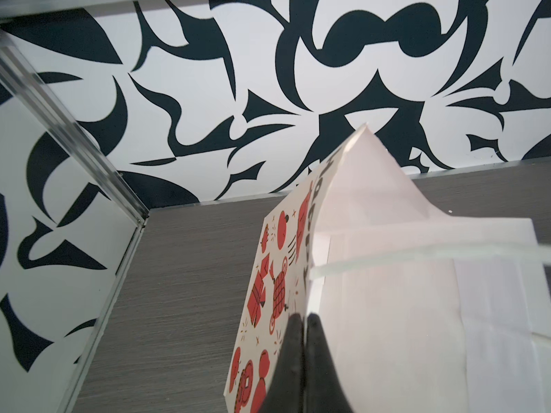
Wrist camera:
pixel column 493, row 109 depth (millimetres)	459
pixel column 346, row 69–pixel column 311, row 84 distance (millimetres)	69
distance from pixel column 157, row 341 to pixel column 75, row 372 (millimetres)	179
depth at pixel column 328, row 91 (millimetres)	443
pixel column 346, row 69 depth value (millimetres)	412
